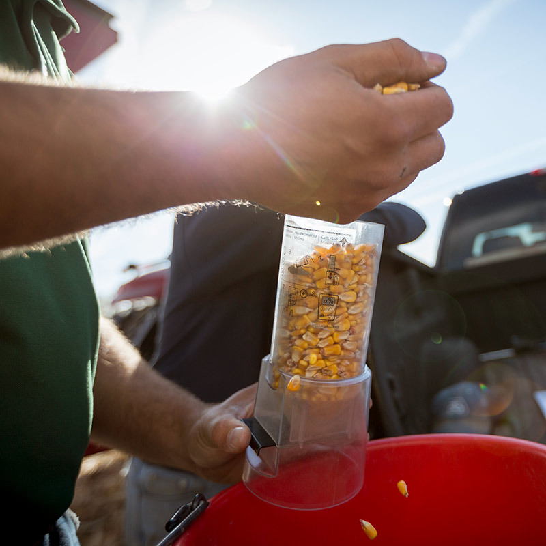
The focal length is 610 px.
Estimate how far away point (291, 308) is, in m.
0.474
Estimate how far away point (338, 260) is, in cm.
45.7
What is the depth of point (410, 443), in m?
0.491
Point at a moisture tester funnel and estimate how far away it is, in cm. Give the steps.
Location: (317, 368)
Opposite edges: (298, 507), (335, 224)
Size in the image = sqrt((335 - 298)^2 + (507 - 224)^2) = 285 px
Real size ≈ 22.0 cm
Distance = focal length * real size / size in the image = 610 * 22.0 / 285 = 47.1 cm
